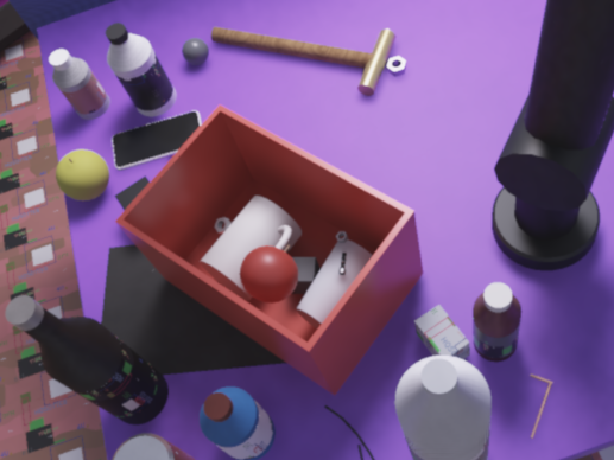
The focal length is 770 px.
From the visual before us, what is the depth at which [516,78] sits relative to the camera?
113.4 cm

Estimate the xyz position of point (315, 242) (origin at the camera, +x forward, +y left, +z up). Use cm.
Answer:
(106.6, -1.2, -1.7)

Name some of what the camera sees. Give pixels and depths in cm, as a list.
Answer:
- bottle (139, 71): 114.4 cm
- box (442, 334): 92.4 cm

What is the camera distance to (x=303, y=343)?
821 mm

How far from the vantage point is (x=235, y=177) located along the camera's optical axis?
1095mm

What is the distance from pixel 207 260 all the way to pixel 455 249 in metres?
0.328

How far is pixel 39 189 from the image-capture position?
6.768 ft

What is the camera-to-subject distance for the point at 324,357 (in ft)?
2.834

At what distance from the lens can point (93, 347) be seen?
2.721 feet

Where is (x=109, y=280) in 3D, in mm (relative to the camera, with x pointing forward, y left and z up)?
(1105, 278, -72)

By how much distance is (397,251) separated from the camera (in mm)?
890

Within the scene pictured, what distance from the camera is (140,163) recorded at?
1.186m

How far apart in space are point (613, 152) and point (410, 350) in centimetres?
39.8

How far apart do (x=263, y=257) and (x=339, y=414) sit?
0.220 metres

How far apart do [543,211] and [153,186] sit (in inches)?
18.62
